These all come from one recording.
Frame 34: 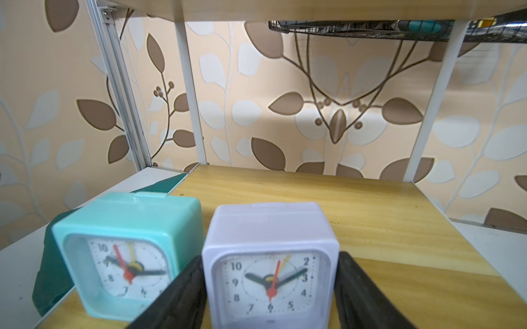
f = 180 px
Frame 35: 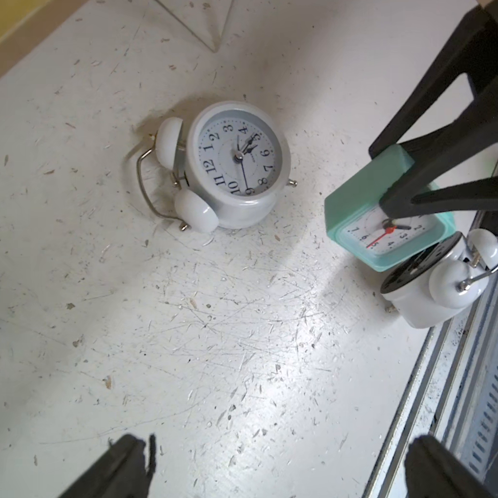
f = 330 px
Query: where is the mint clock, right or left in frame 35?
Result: Right
